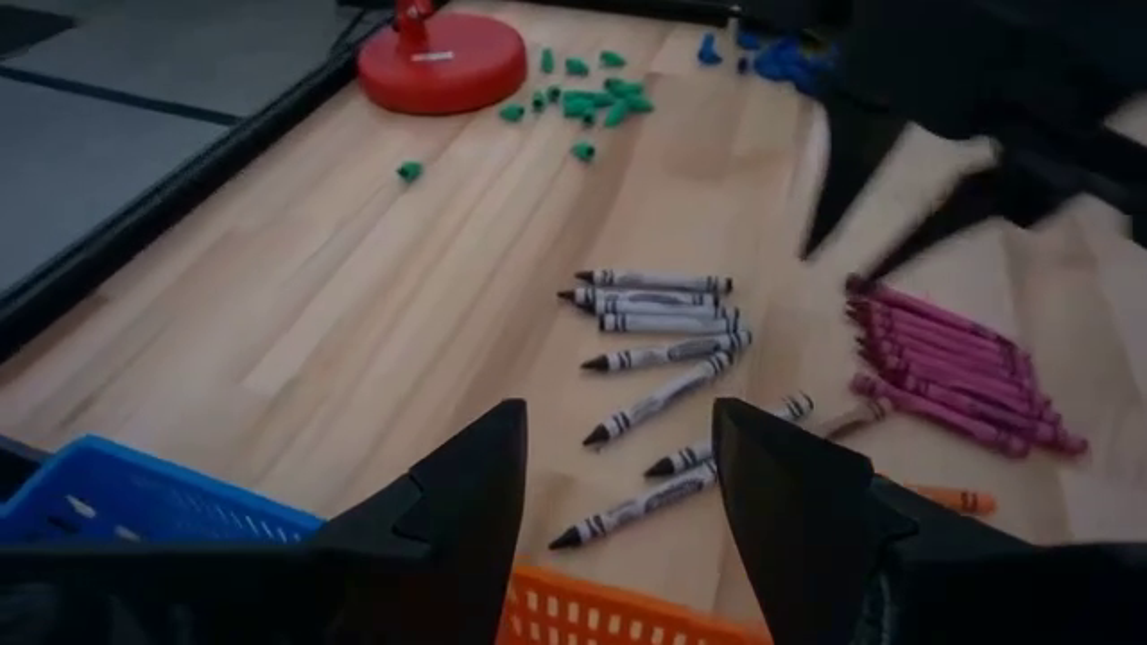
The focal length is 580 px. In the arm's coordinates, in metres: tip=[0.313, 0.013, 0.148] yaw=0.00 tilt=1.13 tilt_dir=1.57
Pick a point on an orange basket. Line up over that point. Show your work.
Orange basket: pixel (563, 610)
Going straight down, the gripper lands at: (606, 611)
Gap right in the picture ≈ -0.013 m
Gap up in the picture ≈ 0.005 m
Picture right, in the arm's axes = (cos(yaw), sin(yaw)) = (cos(0.00), sin(0.00)) = (1.000, 0.000)
Picture up, in the arm's axes = (-sin(yaw), cos(yaw)) = (0.000, 1.000)
Move = gap right · picture right + gap up · picture up = -0.013 · (1.000, 0.000) + 0.005 · (0.000, 1.000) = (-0.013, 0.005) m
Target = tip + move = (0.313, 0.013) + (-0.013, 0.005) = (0.300, 0.018) m
Length of the move = √((-0.013)² + 0.005²) = 0.014 m
Lined up already (within 0.02 m)? 0.014 < 0.02, so yes
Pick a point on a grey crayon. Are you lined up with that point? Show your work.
Grey crayon: pixel (642, 411)
Going straight down, the gripper lands at: (606, 611)
Gap right in the picture ≈ 0.023 m
Gap up in the picture ≈ 0.109 m
Picture right, in the arm's axes = (cos(yaw), sin(yaw)) = (cos(0.00), sin(0.00)) = (1.000, 0.000)
Picture up, in the arm's axes = (-sin(yaw), cos(yaw)) = (0.000, 1.000)
Move = gap right · picture right + gap up · picture up = 0.023 · (1.000, 0.000) + 0.109 · (0.000, 1.000) = (0.023, 0.109) m
Target = tip + move = (0.313, 0.013) + (0.023, 0.109) = (0.336, 0.122) m
Length of the move = √(0.023² + 0.109²) = 0.111 m
Lined up (within 0.02 m)? 0.111 ≥ 0.02, so no
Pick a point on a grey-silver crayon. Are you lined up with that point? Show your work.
Grey-silver crayon: pixel (635, 323)
Going straight down, the gripper lands at: (606, 611)
Gap right in the picture ≈ 0.023 m
Gap up in the picture ≈ 0.165 m
Picture right, in the arm's axes = (cos(yaw), sin(yaw)) = (cos(0.00), sin(0.00)) = (1.000, 0.000)
Picture up, in the arm's axes = (-sin(yaw), cos(yaw)) = (0.000, 1.000)
Move = gap right · picture right + gap up · picture up = 0.023 · (1.000, 0.000) + 0.165 · (0.000, 1.000) = (0.023, 0.165) m
Target = tip + move = (0.313, 0.013) + (0.023, 0.165) = (0.336, 0.178) m
Length of the move = √(0.023² + 0.165²) = 0.167 m
Lined up (within 0.02 m)? 0.167 ≥ 0.02, so no
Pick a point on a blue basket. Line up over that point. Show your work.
Blue basket: pixel (104, 493)
Going straight down, the gripper lands at: (606, 611)
Gap right in the picture ≈ -0.191 m
Gap up in the picture ≈ 0.046 m
Picture right, in the arm's axes = (cos(yaw), sin(yaw)) = (cos(0.00), sin(0.00)) = (1.000, 0.000)
Picture up, in the arm's axes = (-sin(yaw), cos(yaw)) = (0.000, 1.000)
Move = gap right · picture right + gap up · picture up = -0.191 · (1.000, 0.000) + 0.046 · (0.000, 1.000) = (-0.191, 0.046) m
Target = tip + move = (0.313, 0.013) + (-0.191, 0.046) = (0.122, 0.059) m
Length of the move = √((-0.191)² + 0.046²) = 0.196 m
Lined up already (within 0.02 m)? 0.196 ≥ 0.02, so no
